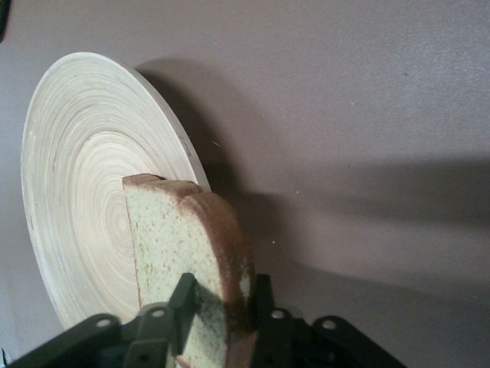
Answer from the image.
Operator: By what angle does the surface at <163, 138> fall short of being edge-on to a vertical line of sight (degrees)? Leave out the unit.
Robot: 65
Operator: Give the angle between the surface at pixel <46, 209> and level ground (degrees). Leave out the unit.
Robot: 25
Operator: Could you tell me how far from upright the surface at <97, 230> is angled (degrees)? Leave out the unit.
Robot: 85
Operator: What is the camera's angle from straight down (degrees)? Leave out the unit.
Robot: 38
